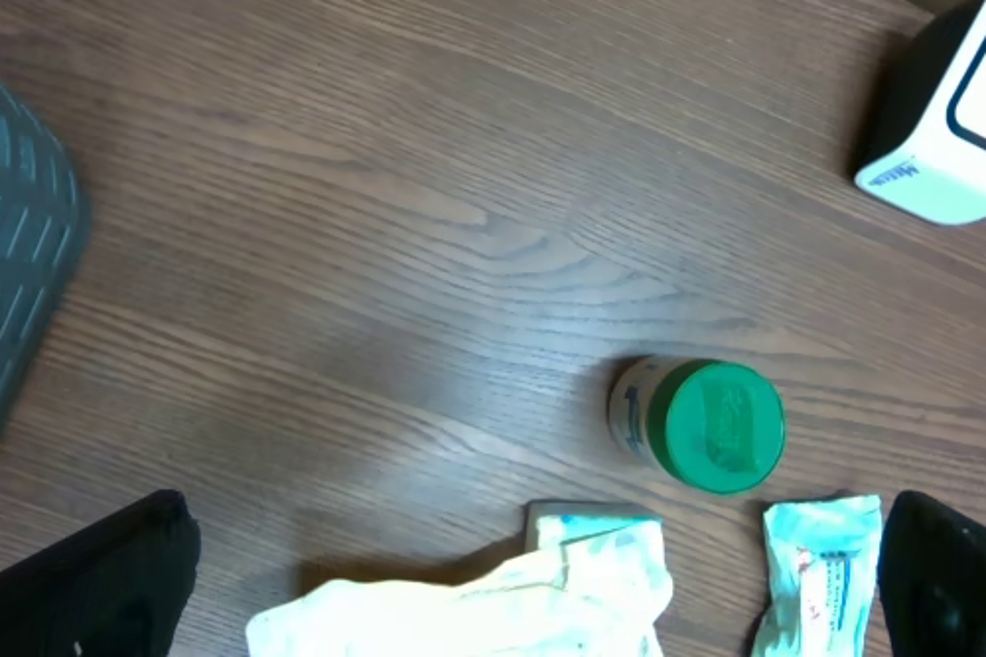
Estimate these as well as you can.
<question>Scanning the camera image from right to left, does the wipes packet at pixel (843,571) show up later than the gripper? Return JSON.</question>
<answer>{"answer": "no"}</answer>
<question>To find the wipes packet at pixel (843,571) in a copy of this photo flipped top-to-bottom, should you look on the right or left? Return JSON.</question>
<answer>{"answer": "right"}</answer>
